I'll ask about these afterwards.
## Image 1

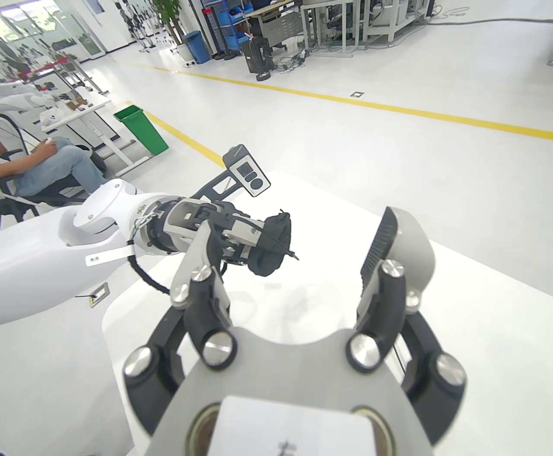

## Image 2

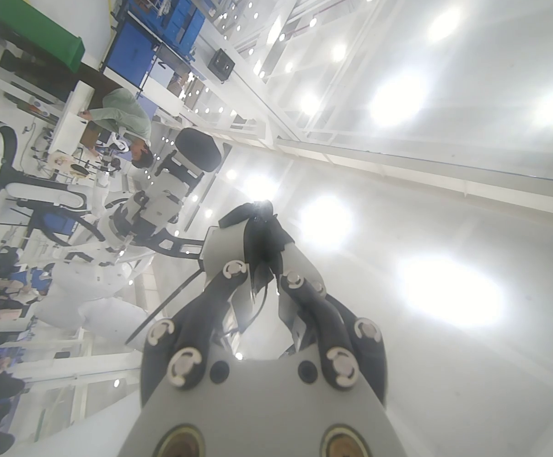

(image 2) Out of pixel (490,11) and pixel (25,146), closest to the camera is pixel (25,146).
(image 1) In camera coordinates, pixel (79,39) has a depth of 4.5 m.
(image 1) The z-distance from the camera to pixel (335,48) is 3.3 m.
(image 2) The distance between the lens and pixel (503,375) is 2.9 m.
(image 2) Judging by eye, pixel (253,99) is 5.7 m from the camera.
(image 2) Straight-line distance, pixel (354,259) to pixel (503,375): 2.4 m.
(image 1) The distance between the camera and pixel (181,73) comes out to 4.6 m.
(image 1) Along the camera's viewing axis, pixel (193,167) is 2.0 m out.
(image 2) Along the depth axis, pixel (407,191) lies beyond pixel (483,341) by 0.9 m.
